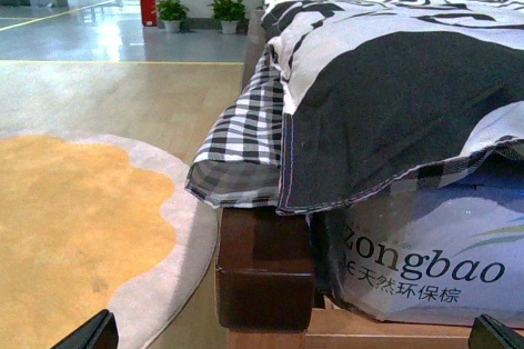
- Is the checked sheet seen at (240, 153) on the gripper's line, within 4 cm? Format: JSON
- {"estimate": true}
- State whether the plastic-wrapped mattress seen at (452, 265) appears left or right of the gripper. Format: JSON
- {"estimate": "right"}
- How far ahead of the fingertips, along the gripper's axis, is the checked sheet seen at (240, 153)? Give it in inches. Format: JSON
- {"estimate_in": 7.3}
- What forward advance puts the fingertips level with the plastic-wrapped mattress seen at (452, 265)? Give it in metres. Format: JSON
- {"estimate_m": 0.111}
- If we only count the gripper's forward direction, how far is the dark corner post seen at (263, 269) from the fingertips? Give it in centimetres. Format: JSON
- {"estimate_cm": 10.5}
